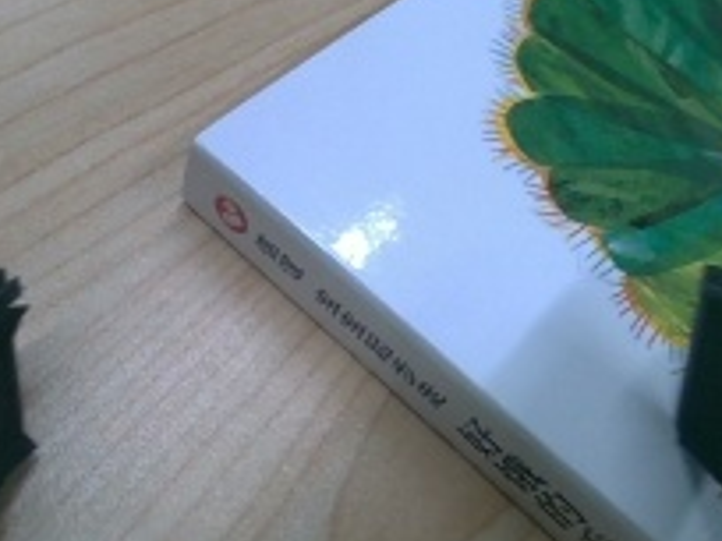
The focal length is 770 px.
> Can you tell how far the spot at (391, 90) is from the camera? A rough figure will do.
Somewhere near 122 mm.
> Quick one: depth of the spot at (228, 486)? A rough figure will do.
It's about 99 mm away.
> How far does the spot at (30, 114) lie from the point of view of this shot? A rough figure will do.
Depth: 118 mm.
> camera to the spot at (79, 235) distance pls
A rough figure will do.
It's 110 mm away.
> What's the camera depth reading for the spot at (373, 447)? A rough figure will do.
About 108 mm from the camera.
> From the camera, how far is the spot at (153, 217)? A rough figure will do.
Maybe 116 mm.
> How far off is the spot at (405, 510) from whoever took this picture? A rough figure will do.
Approximately 105 mm.
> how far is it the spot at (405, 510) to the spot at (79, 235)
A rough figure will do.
About 61 mm.
